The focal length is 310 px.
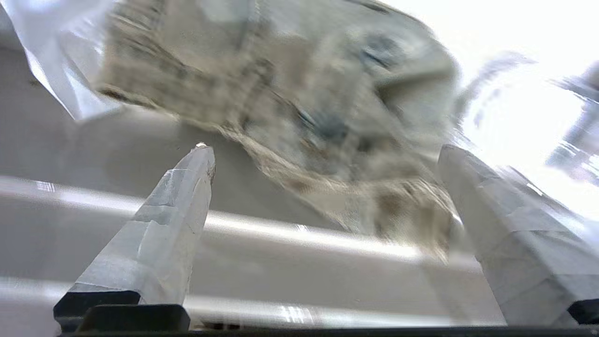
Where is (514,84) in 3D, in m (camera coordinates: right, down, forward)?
(0.226, -0.093, 0.323)

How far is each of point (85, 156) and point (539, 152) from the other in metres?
0.46

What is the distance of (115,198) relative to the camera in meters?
0.20

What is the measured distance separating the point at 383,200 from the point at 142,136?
7.88 inches

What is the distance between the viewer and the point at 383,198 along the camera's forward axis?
0.782 ft

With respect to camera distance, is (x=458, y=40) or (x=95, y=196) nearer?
(x=95, y=196)

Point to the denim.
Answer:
[280, 94]

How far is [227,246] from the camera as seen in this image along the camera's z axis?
21.3cm

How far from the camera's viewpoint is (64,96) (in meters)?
0.23

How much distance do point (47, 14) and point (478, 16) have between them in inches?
14.33

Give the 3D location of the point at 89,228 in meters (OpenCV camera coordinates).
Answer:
(-0.133, 0.035, 0.189)

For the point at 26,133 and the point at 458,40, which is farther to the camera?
the point at 458,40

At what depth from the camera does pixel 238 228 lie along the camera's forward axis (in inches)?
8.77

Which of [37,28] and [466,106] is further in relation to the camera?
[466,106]

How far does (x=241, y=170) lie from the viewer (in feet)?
0.83

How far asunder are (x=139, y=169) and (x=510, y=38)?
1.220 ft

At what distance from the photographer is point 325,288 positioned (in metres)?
0.22

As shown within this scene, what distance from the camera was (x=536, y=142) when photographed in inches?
13.91
